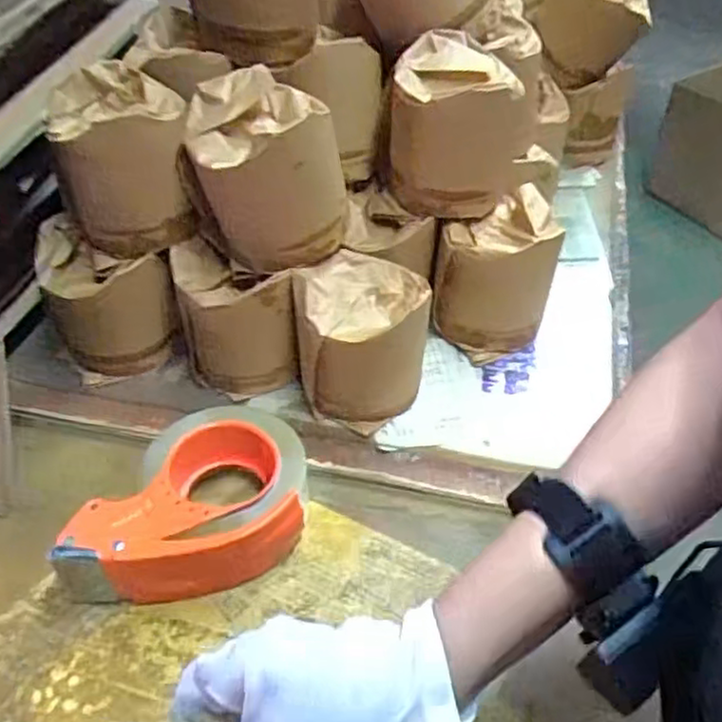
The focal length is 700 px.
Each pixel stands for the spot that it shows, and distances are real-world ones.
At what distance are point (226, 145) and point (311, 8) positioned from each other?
242 millimetres

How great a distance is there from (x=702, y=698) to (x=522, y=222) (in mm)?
382

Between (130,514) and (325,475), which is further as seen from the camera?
(325,475)

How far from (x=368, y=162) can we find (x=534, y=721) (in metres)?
0.447

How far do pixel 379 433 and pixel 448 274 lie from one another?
0.148 m

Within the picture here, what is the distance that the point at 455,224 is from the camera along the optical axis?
592 millimetres

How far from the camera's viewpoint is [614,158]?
0.898 meters

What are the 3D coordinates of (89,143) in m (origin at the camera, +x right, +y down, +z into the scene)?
(-0.192, -0.154, 0.498)

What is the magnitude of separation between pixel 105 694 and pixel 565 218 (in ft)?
2.130

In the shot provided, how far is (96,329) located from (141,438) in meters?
0.102

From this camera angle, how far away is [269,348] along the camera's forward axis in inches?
22.56

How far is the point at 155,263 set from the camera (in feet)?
1.864

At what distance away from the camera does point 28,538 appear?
1.717 ft

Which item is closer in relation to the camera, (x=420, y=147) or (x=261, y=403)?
(x=261, y=403)

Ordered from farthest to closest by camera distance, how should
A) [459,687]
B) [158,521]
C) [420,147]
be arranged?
[420,147] → [158,521] → [459,687]

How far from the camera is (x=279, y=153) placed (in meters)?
0.471

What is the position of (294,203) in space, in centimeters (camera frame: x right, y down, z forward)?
(-4.9, -11.4, 51.2)

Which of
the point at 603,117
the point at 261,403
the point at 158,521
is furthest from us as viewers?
the point at 603,117

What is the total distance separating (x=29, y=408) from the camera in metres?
0.601

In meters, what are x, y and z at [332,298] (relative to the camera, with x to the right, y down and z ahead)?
(-0.022, -0.047, 0.537)

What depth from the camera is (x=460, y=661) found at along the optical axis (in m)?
0.310

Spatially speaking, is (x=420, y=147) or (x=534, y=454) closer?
(x=534, y=454)

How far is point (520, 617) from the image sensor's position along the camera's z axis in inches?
12.27
